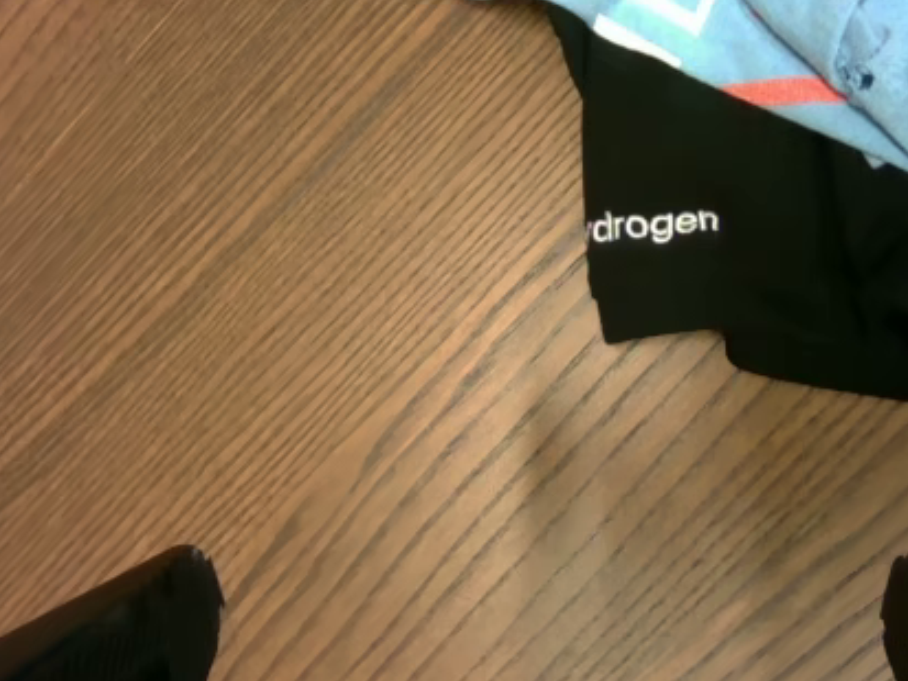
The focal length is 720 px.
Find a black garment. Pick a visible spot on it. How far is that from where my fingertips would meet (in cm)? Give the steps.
Where the fingertips would meet: at (548, 588), depth ≈ 9.5 cm
Black garment: at (792, 249), depth ≈ 21.4 cm
Ahead = object depth - fingertip depth = 21.4 - 9.5 = 11.9 cm
Right of the fingertips ≈ 7.3 cm
Down from the fingertips ≈ -5.8 cm
Distance = sqrt(ahead^2 + right^2 + down^2) = sqrt(11.9^2 + 7.3^2 + (-5.8)^2) = 15.1 cm
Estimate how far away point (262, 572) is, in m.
0.252
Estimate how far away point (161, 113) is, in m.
0.269
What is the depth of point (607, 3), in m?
0.225
